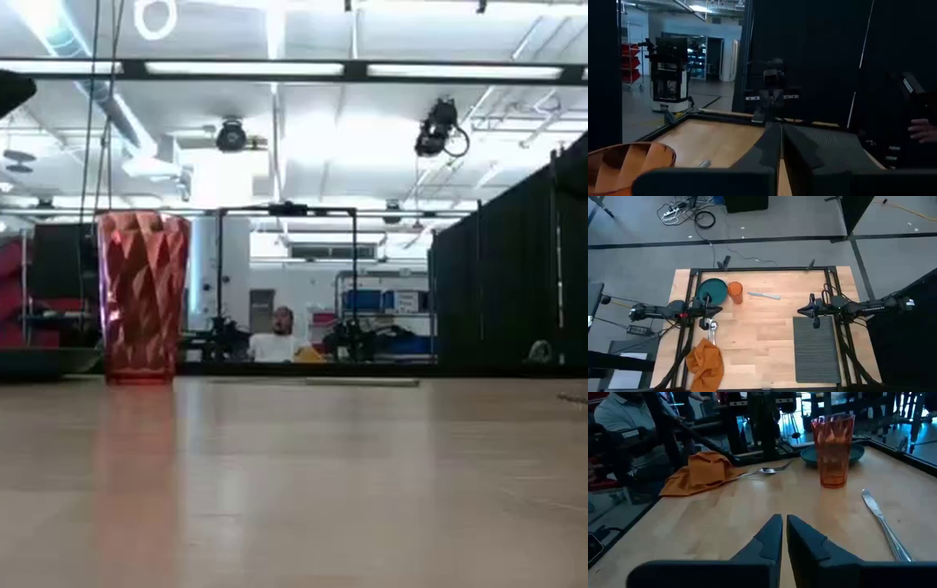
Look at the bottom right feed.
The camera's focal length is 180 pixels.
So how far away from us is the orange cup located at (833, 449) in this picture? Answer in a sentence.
The distance from the camera to the orange cup located at (833, 449) is 410 mm.
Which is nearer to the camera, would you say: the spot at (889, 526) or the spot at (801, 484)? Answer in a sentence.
Between the spot at (801, 484) and the spot at (889, 526), the nearer to the camera turns out to be the spot at (889, 526).
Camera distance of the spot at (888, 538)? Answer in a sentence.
The distance from the camera to the spot at (888, 538) is 273 mm.
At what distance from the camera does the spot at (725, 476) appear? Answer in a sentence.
The spot at (725, 476) sits 636 mm from the camera.
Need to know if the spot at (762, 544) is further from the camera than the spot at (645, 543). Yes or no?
No
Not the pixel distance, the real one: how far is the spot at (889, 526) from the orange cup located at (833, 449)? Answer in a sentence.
Measured point to point, the spot at (889, 526) and the orange cup located at (833, 449) are 196 mm apart.
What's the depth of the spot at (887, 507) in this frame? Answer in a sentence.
Seen from the camera, the spot at (887, 507) lies at a depth of 340 mm.
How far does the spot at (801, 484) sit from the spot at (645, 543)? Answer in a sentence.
As the crow flies, the spot at (645, 543) to the spot at (801, 484) is 389 mm.
